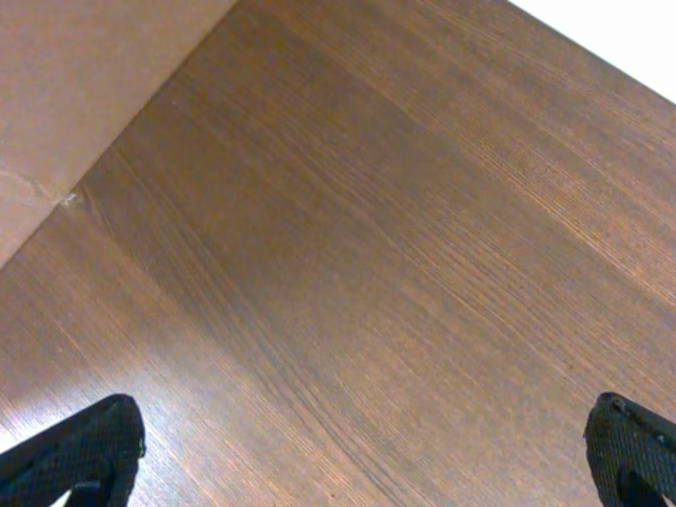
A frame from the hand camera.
In three-dimensional space, how far apart are pixel (310, 141) and pixel (258, 435)?
Answer:
27.6 centimeters
Which is the more faraway one, pixel (248, 249) or pixel (410, 465)?
Answer:
Pixel (248, 249)
the camera and pixel (493, 203) less than 20 centimeters apart?
Answer:
Nope
depth from camera for pixel (166, 244)
Answer:
46.1 centimeters
